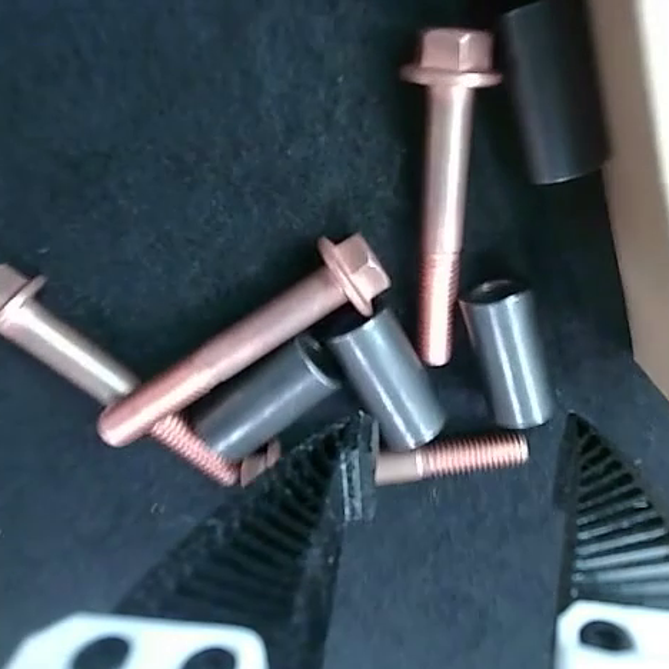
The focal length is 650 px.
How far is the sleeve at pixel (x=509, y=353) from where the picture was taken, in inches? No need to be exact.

7 inches.

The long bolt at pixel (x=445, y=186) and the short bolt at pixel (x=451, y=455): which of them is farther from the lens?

The short bolt.

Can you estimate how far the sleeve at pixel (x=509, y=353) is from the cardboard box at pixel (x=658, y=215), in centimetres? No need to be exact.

5 centimetres.

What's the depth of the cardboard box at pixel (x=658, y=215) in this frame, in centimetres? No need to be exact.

13 centimetres.

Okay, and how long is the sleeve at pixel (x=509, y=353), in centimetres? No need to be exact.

4 centimetres.

